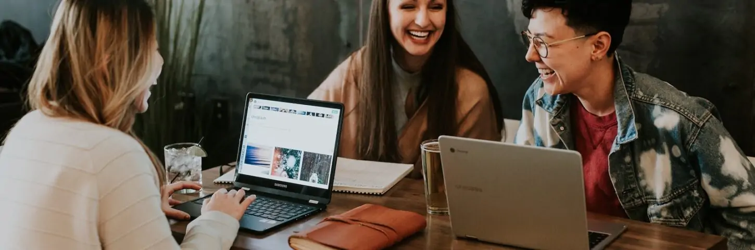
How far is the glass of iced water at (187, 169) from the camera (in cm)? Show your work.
Endpoints: (185, 142), (185, 194)
Physical size ≈ 12.9 cm
Apparent size = 194 - 142 = 52 px
Focal length ≈ 760 px
Distance = focal length × physical size / apparent size = 760 × 12.9 / 52 = 188.5 cm
